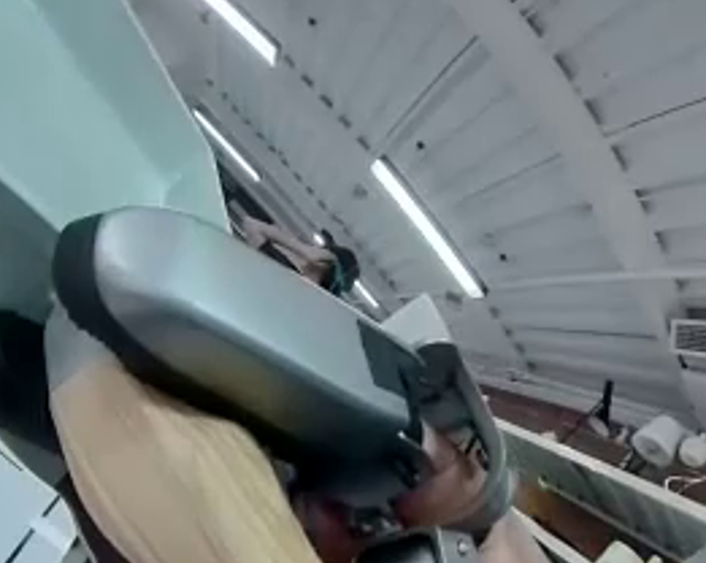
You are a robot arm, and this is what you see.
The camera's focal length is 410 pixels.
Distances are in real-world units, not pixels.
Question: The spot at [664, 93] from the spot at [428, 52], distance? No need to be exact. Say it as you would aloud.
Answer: One hundred thirty-six centimetres.

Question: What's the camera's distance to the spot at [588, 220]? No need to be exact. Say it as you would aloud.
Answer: Two hundred thirty centimetres.

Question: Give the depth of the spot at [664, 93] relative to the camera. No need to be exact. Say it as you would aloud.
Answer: One hundred forty-eight centimetres.

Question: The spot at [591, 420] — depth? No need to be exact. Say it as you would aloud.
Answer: Two hundred eight centimetres.

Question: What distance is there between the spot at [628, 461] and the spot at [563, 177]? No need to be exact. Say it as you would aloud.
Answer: One hundred fifty-nine centimetres.

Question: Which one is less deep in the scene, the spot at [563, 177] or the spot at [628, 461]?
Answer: The spot at [628, 461].

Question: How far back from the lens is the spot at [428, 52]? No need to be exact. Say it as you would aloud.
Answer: Two hundred forty-six centimetres.

